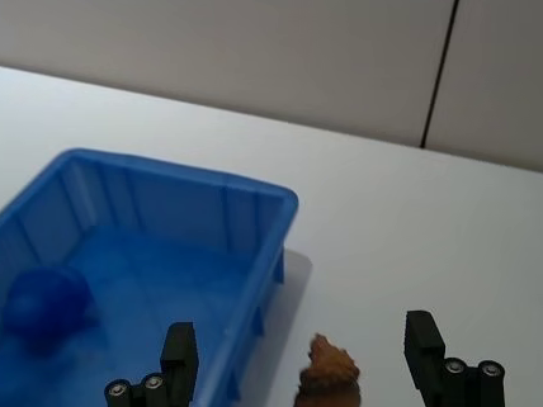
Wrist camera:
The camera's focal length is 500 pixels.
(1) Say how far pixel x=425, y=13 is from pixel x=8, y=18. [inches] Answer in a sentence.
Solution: Taking depth into account, pixel x=425, y=13 and pixel x=8, y=18 are 17.9 inches apart.
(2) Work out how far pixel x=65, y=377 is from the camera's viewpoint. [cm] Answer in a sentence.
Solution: The camera is separated from pixel x=65, y=377 by 31.0 centimeters.
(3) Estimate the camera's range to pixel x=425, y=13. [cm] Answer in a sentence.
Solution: From the lens, pixel x=425, y=13 is about 41.4 centimeters away.
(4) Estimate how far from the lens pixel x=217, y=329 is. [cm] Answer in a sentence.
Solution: Along the camera's viewing axis, pixel x=217, y=329 is 33.5 centimeters out.
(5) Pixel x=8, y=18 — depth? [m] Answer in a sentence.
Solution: The estimated depth of pixel x=8, y=18 from the camera is 0.568 meters.
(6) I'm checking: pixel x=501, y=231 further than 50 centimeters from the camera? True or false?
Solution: false
